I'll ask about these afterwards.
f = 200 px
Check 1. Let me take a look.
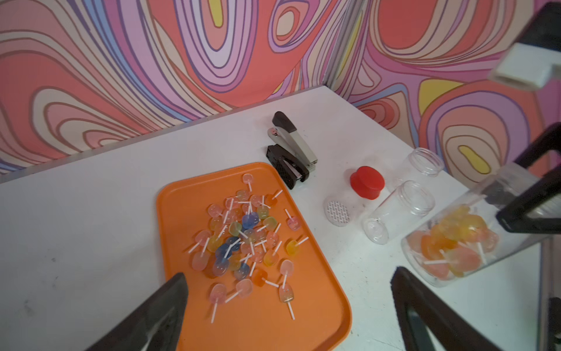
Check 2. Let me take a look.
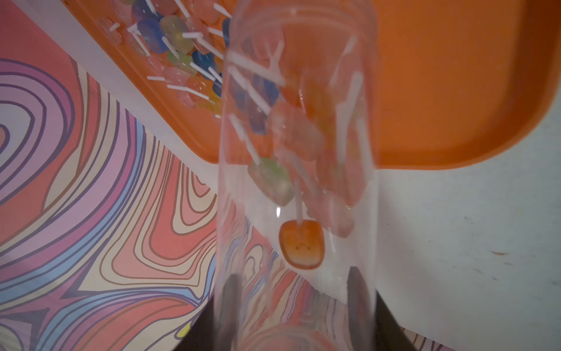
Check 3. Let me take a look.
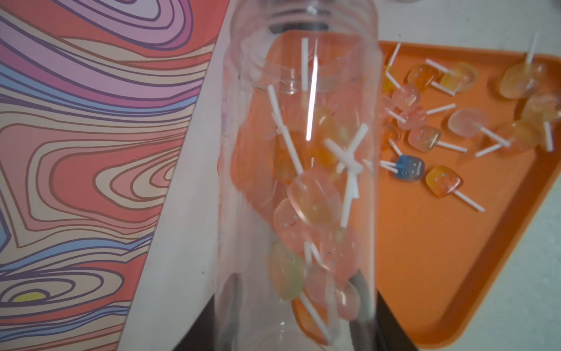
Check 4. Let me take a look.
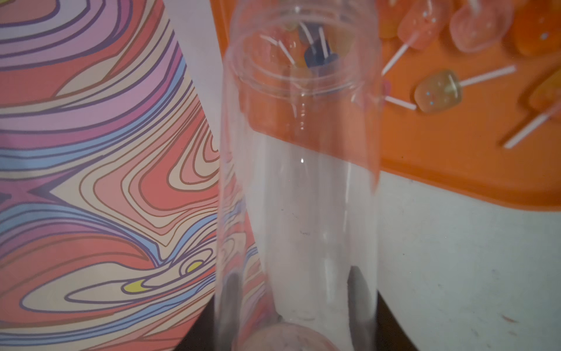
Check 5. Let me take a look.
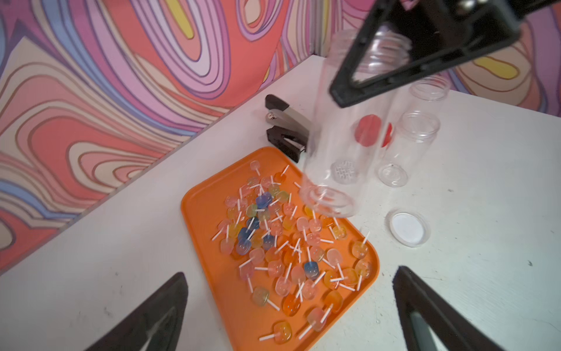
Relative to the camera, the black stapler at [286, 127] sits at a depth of 46.9 centimeters.
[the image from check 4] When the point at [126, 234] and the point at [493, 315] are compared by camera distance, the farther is the point at [126, 234].
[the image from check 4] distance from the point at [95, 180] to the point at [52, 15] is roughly 23.0 centimeters
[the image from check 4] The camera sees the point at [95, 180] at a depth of 32.7 centimeters.
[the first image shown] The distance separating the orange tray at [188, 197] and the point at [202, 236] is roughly 7.6 centimeters.
